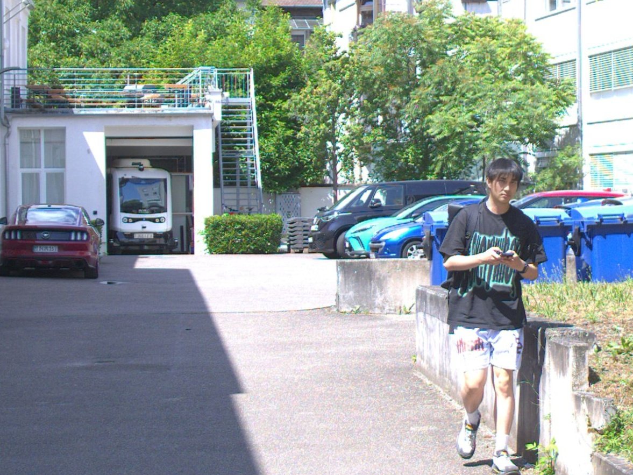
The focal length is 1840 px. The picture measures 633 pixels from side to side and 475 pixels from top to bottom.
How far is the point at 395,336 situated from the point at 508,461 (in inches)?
370

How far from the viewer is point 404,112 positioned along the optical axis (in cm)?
6104

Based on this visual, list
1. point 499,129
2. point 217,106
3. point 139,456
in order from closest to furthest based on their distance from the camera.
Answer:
1. point 139,456
2. point 217,106
3. point 499,129

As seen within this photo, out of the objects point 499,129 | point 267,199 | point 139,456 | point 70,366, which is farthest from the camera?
point 267,199

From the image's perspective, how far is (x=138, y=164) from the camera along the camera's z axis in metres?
53.8

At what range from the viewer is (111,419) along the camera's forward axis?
1313cm

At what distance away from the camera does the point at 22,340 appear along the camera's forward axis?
20.1m

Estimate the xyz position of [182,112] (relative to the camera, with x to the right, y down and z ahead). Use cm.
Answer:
(-369, -342, 5091)

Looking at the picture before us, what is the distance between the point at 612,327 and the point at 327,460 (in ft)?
6.20

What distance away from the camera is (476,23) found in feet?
194

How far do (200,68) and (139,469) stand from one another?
53.8 metres

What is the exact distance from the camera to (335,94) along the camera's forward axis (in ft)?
191

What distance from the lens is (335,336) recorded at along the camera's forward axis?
65.1 ft

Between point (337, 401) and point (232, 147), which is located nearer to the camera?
point (337, 401)

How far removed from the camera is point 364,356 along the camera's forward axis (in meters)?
17.5

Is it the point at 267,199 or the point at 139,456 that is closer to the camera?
the point at 139,456

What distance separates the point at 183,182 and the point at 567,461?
4359cm

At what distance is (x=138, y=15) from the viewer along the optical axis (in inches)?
3155

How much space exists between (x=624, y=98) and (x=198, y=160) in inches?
581

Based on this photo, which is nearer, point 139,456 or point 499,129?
point 139,456

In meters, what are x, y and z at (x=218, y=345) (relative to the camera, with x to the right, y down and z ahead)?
(-1.02, 1.12, 19.19)

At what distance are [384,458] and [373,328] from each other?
31.4ft

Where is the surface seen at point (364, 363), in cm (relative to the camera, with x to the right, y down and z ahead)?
(45, 115, 1686)
